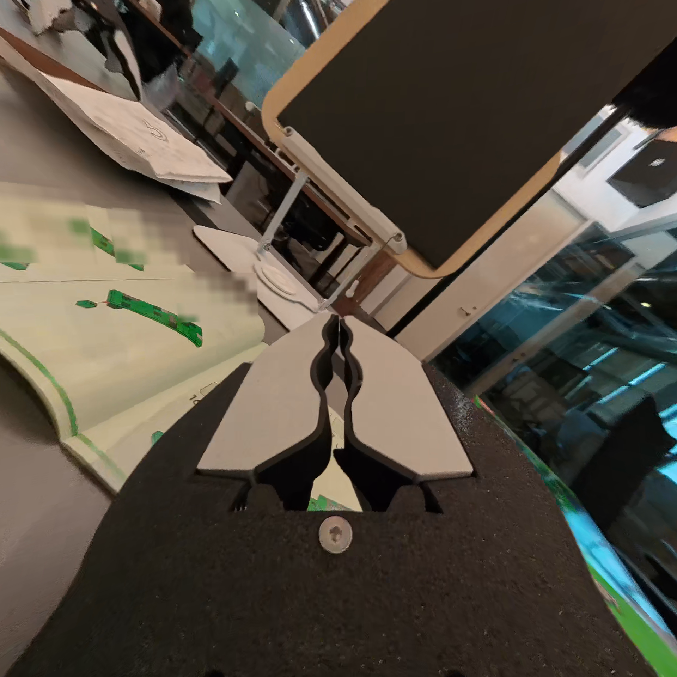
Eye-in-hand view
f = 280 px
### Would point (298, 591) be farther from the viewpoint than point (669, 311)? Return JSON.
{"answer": false}

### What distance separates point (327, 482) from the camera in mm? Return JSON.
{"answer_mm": 212}

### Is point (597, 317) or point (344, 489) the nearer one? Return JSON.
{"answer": "point (344, 489)"}

